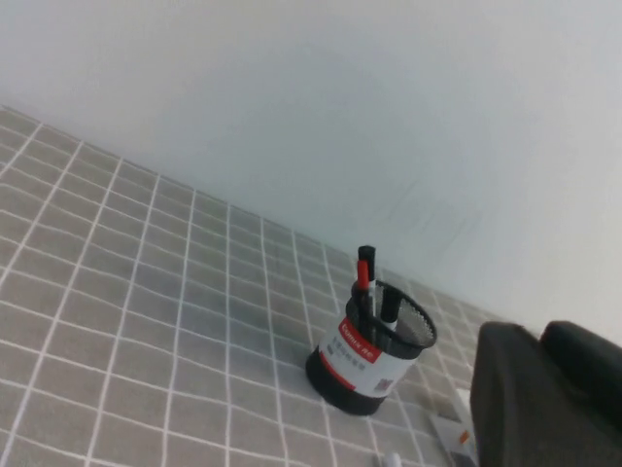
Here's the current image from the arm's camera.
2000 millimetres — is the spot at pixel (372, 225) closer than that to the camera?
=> Yep
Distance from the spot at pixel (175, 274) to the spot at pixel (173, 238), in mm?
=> Approx. 69 millimetres
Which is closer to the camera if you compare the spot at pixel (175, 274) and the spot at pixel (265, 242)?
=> The spot at pixel (175, 274)
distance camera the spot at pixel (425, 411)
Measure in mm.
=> Approx. 611 millimetres
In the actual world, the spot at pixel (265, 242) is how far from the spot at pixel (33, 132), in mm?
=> Approx. 305 millimetres
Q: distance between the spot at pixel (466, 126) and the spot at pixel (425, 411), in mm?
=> Approx. 387 millimetres
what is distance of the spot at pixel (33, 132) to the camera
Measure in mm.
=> Approx. 700 millimetres
